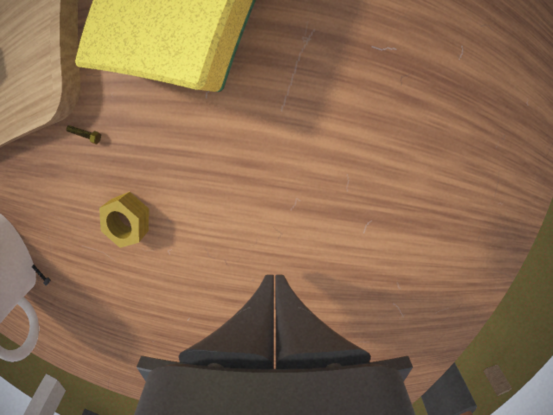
Question: Tell me the distance between the nut at 117,225 and the bolt at 85,134.
1: 30 millimeters 2: 16 millimeters 3: 55 millimeters
Answer: 3

Question: i need the depth for the bolt at 85,134
1: 112 millimeters 2: 463 millimeters 3: 55 millimeters 4: 228 millimeters
Answer: 1

Question: Of the nut at 117,225 and the surface at 522,336, which lies nearer to the camera?
1: the nut at 117,225 2: the surface at 522,336
Answer: 1

Question: Range to the surface at 320,297?
1: 1439 millimeters 2: 160 millimeters 3: 333 millimeters 4: 693 millimeters
Answer: 2

Question: Depth reading at the surface at 63,57?
1: 87 millimeters 2: 174 millimeters 3: 22 millimeters 4: 43 millimeters
Answer: 1

